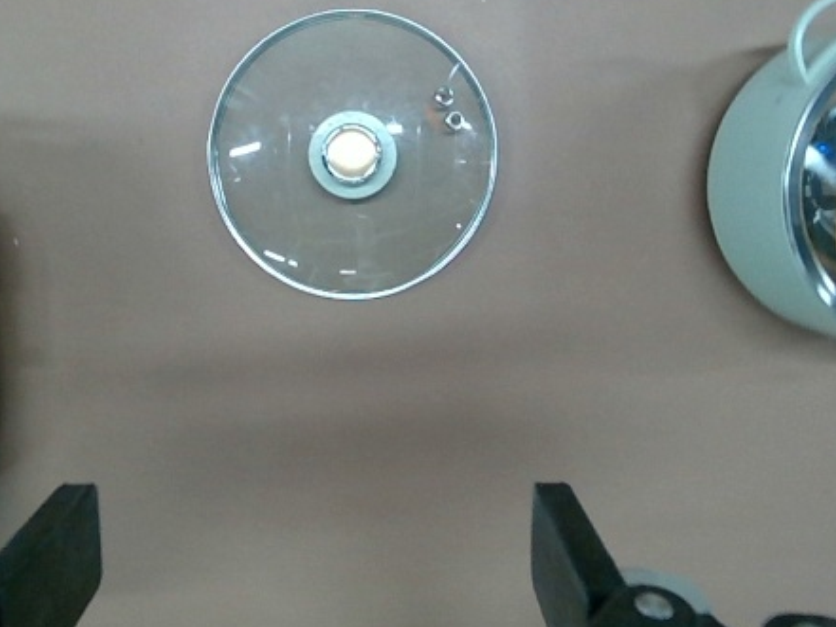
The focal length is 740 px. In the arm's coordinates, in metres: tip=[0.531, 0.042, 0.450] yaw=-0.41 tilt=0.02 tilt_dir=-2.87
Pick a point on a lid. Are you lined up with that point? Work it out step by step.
Lid: pixel (349, 154)
Going straight down, the gripper lands at: (362, 240)
Gap right in the picture ≈ -0.008 m
Gap up in the picture ≈ 0.073 m
Picture right, in the arm's axes = (cos(yaw), sin(yaw)) = (cos(-0.41), sin(-0.41)) = (0.917, -0.399)
Picture up, in the arm's axes = (-sin(yaw), cos(yaw)) = (0.399, 0.917)
Move = gap right × picture right + gap up × picture up = -0.008 × (0.917, -0.399) + 0.073 × (0.399, 0.917) = (0.022, 0.070) m
Target = tip + move = (0.531, 0.042) + (0.022, 0.070) = (0.553, 0.112) m
Distance to move = √(0.022² + 0.070²) = 0.073 m
Lined up (within 0.02 m)? 0.073 ≥ 0.02, so no
